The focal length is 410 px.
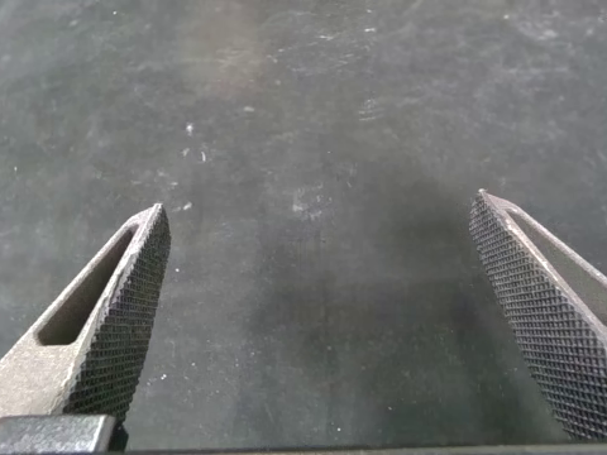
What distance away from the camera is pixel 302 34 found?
310 millimetres

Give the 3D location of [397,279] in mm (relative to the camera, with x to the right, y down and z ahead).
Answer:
(50, 28, 220)

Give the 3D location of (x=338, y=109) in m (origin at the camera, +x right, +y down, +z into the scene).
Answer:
(0.023, -0.079, 0.274)

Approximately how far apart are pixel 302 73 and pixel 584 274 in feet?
0.795

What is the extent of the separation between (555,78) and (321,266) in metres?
0.212

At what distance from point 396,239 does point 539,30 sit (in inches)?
8.24

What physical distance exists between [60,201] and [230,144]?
0.112 meters

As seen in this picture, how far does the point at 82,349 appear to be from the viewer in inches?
2.85

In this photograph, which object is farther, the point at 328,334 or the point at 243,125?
the point at 243,125

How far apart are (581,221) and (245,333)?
195 millimetres

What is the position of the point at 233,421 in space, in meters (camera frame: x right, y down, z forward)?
(-0.033, 0.091, 0.191)

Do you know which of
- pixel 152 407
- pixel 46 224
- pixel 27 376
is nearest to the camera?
pixel 27 376

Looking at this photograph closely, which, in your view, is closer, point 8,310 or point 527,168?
point 8,310

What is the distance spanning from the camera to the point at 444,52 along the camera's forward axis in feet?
0.978

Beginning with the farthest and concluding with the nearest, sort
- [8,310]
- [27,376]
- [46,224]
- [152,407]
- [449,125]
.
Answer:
[449,125], [46,224], [8,310], [152,407], [27,376]

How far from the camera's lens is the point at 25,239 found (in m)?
0.234

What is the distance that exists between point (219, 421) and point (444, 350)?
114 millimetres

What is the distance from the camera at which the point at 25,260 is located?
22.9 centimetres

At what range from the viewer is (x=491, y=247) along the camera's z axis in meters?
0.113

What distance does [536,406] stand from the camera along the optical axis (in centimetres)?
19.3

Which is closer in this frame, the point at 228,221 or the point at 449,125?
the point at 228,221

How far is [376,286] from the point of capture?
219 mm

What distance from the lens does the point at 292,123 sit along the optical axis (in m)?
0.270
